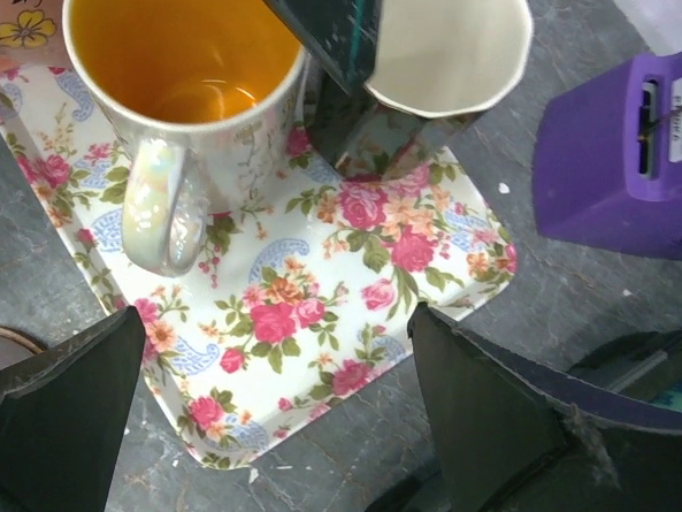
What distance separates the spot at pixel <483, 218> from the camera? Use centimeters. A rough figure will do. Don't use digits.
thirty centimetres
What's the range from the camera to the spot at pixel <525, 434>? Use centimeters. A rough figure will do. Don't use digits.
eight centimetres
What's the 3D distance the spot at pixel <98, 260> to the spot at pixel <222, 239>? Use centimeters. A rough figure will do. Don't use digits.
seven centimetres
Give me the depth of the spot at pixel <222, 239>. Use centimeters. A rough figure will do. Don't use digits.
twenty-eight centimetres
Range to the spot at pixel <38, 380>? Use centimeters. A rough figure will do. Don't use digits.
eight centimetres
